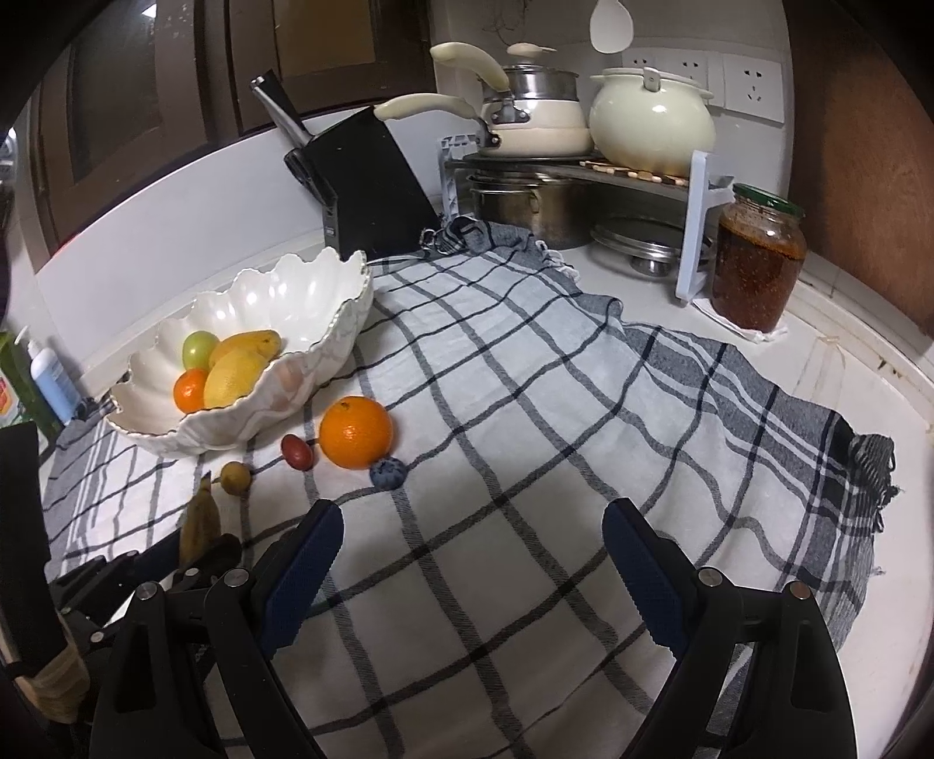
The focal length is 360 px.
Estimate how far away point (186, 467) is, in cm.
22.6
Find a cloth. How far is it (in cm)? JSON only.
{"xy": [471, 623], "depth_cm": 14.3}
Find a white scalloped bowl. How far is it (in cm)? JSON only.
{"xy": [319, 301], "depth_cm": 35.6}
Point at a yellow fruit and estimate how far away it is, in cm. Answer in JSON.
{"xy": [264, 341], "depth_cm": 29.2}
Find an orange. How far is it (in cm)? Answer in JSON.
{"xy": [355, 431], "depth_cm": 19.9}
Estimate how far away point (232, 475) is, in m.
0.198
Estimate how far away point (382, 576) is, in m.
0.163
